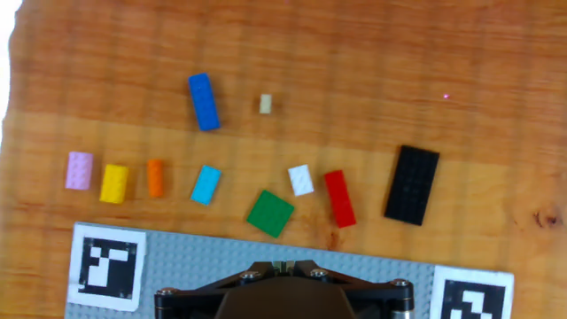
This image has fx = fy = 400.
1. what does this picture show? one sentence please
a wooden table seen from above with colorful toy bricks scattered on it, a grey studded plate with black and white markers along the bottom, and part of a black gripper at the bottom edge.
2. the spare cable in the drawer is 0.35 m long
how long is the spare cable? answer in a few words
0.35 m
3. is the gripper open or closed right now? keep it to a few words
it looks closed
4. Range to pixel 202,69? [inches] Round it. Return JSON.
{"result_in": 14}
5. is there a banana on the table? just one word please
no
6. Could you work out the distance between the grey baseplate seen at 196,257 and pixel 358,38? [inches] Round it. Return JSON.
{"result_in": 9}
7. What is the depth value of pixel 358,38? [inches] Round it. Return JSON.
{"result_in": 14}
